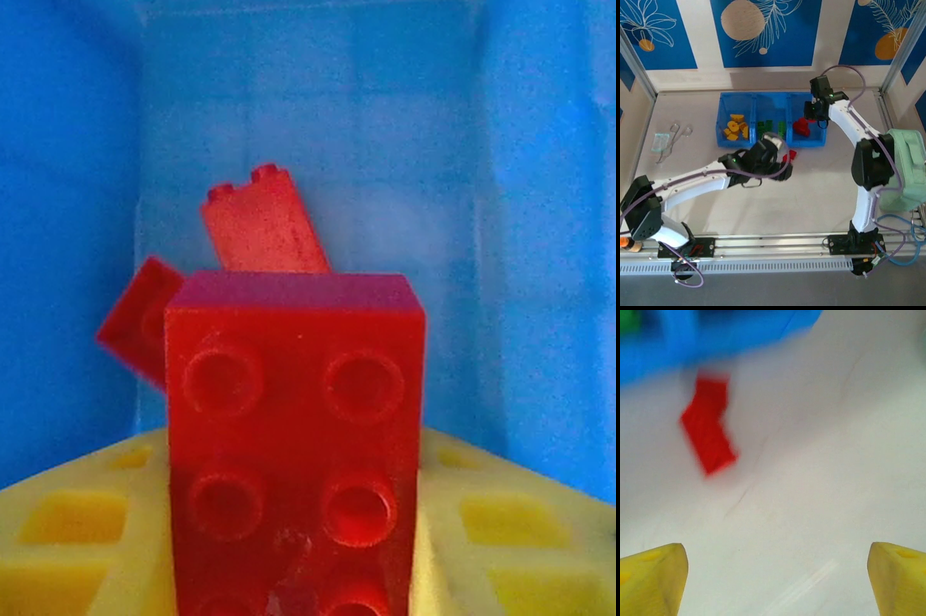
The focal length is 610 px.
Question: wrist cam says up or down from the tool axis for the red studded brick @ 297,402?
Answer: up

